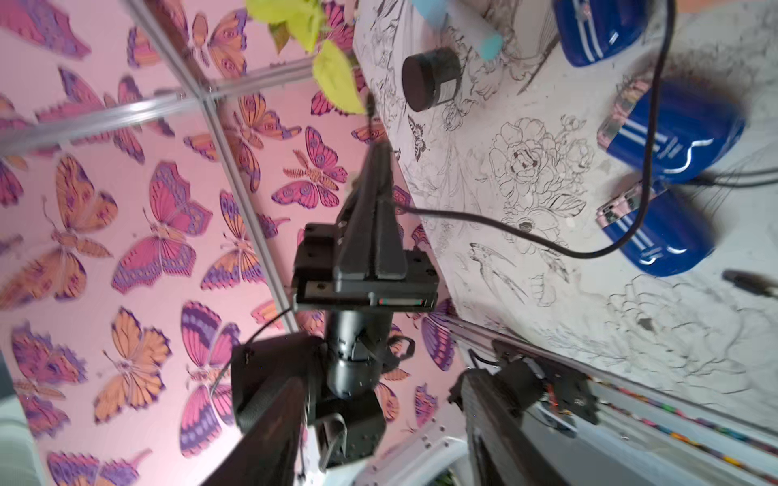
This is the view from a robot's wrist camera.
Along the gripper's pointing direction, the black jar at (430, 69) lies ahead of the fingertips by 36.3 cm.
Laterally, the black jar at (430, 69) lies away from the gripper tips by 6.2 cm to the right.
